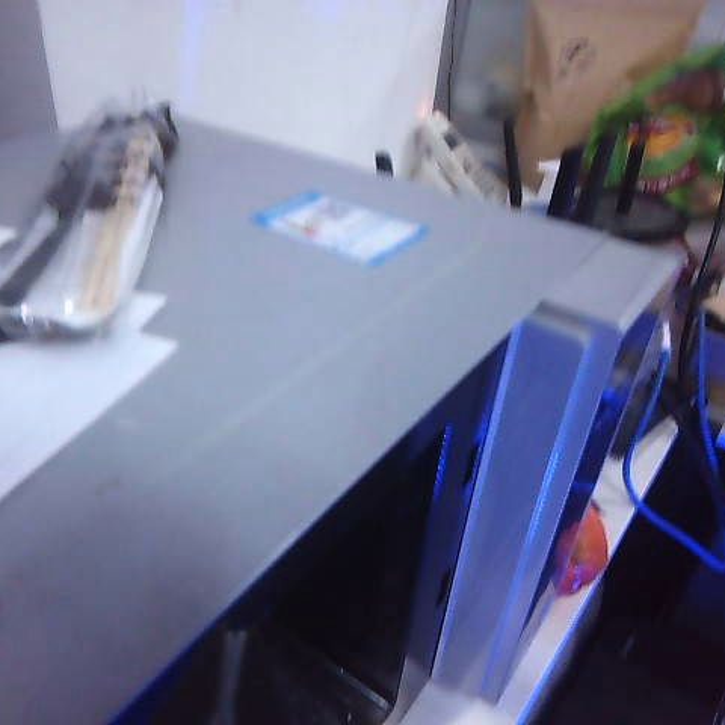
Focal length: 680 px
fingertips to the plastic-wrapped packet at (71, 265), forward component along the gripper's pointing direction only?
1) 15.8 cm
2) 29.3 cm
1)
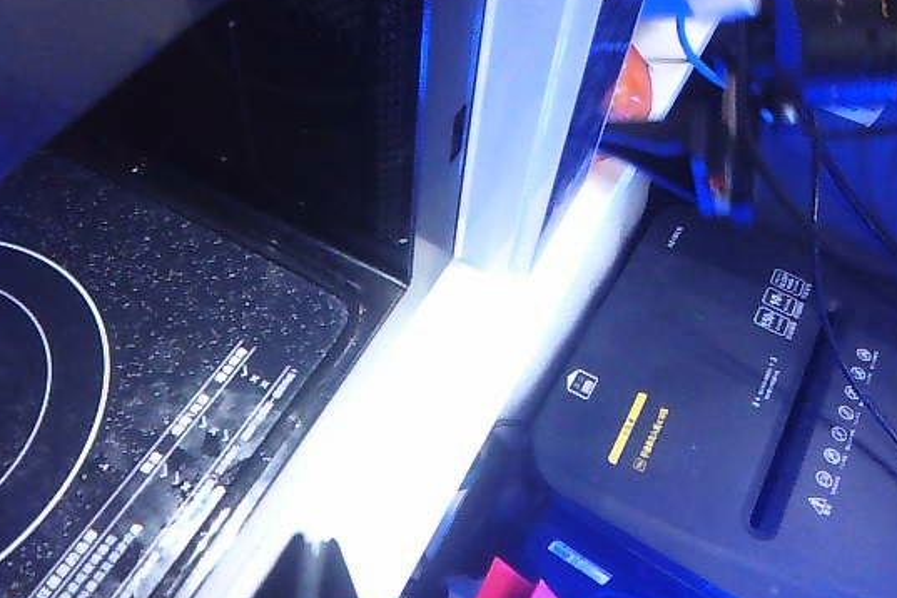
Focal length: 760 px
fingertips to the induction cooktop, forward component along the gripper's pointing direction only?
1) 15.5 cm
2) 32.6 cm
1)
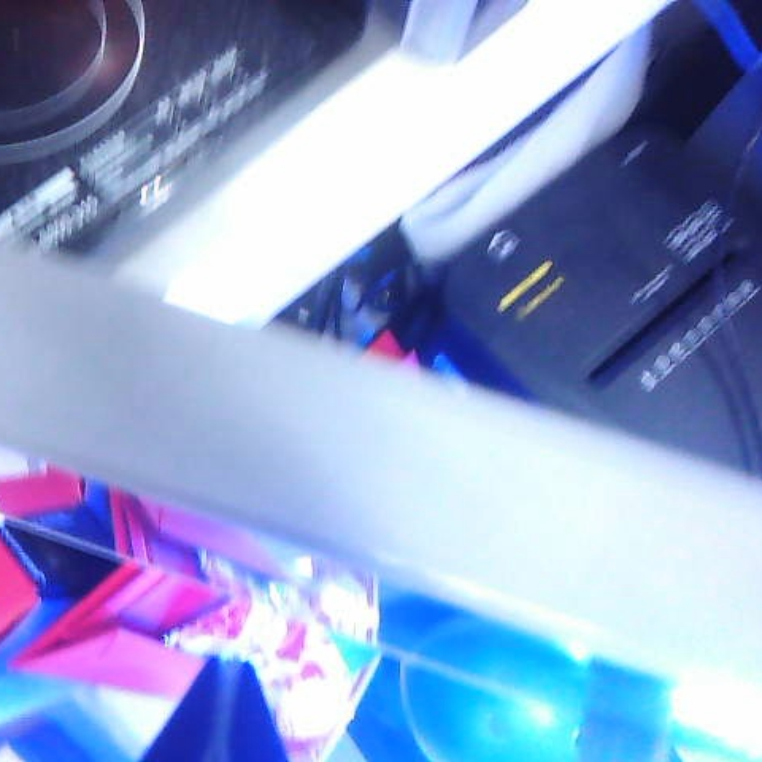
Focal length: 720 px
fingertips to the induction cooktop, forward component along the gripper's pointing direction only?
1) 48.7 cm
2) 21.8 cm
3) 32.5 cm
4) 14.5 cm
3)
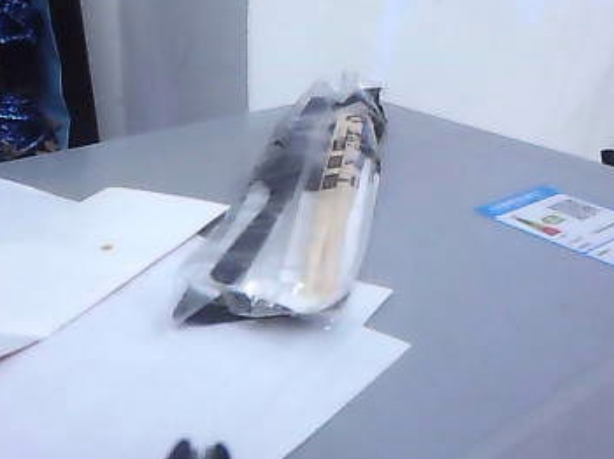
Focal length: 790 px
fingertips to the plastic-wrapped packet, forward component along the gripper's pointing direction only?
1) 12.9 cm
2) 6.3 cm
1)
